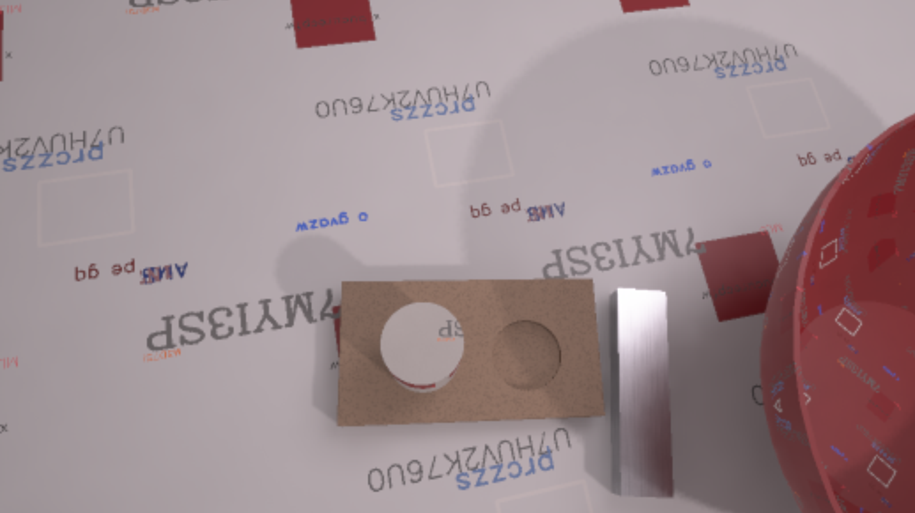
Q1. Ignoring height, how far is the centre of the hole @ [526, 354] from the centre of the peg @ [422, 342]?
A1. 50 mm.

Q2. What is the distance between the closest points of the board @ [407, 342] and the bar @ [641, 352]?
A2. 7 mm.

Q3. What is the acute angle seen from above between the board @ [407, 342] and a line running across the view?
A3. 1°.

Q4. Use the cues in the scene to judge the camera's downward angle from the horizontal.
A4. 73°.

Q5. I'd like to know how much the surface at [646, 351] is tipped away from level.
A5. 0°.

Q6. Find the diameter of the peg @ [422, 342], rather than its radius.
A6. 34 mm.

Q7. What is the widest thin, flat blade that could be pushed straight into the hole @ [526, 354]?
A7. 34 mm.

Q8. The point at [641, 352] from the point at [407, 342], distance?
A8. 120 mm.

